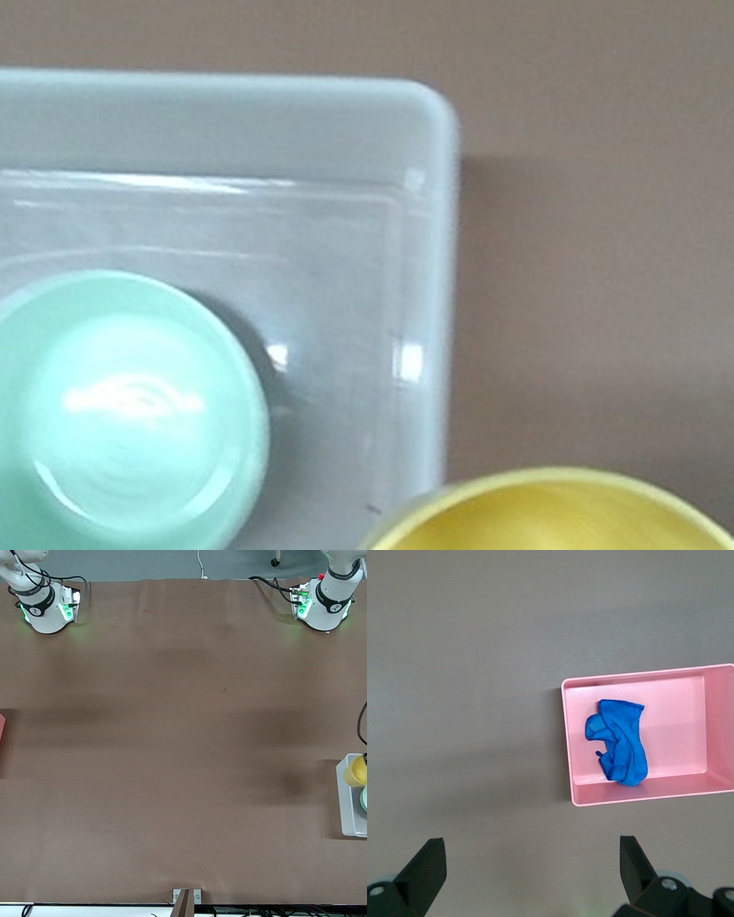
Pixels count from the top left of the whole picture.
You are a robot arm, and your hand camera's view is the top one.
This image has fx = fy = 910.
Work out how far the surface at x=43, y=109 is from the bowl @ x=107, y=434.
They're about 14 centimetres apart.
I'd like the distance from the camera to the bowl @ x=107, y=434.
About 37 centimetres.
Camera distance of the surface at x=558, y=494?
Roughly 18 centimetres.
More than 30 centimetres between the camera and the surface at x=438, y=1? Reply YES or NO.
YES
